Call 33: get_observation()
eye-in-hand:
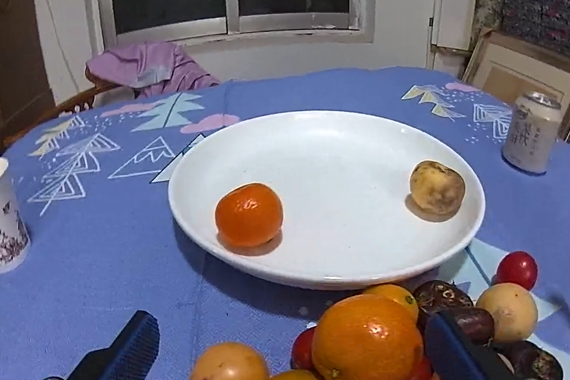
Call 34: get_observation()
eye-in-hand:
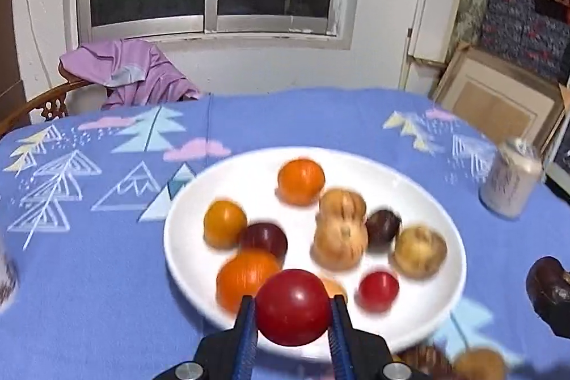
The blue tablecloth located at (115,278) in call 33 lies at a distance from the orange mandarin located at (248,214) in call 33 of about 0.11 m.
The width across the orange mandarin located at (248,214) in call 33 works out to 0.04 m.
